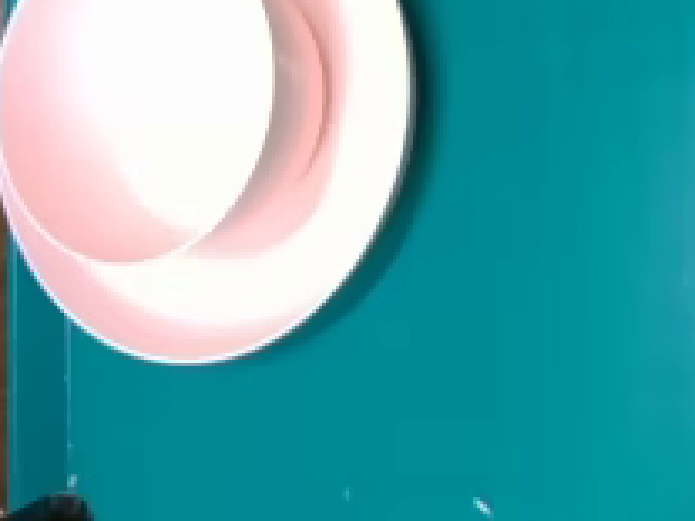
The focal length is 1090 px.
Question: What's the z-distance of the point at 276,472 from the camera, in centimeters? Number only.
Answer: 41.8

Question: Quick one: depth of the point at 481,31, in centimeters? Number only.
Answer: 37.0

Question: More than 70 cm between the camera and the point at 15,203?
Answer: No.

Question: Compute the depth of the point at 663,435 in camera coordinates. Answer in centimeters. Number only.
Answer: 33.8

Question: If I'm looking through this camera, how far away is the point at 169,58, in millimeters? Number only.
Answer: 432

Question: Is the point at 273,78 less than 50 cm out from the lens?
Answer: Yes.

